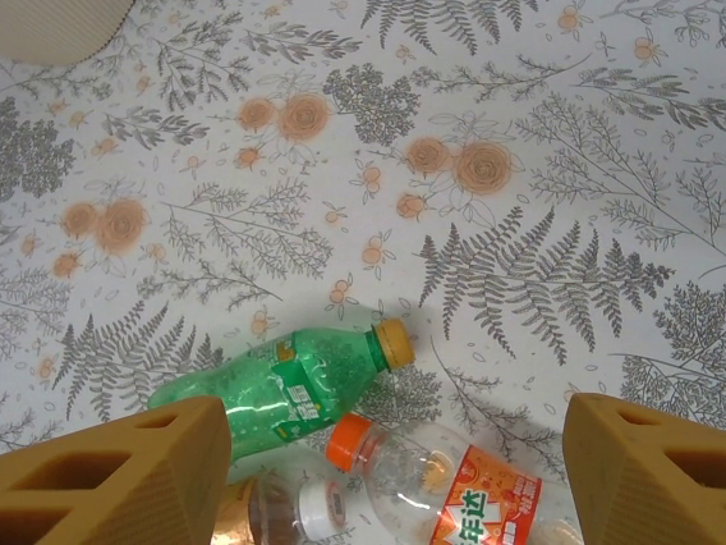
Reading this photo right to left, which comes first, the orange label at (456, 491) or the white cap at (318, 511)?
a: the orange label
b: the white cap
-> a
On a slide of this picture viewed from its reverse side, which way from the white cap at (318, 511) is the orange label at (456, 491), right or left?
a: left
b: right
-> a
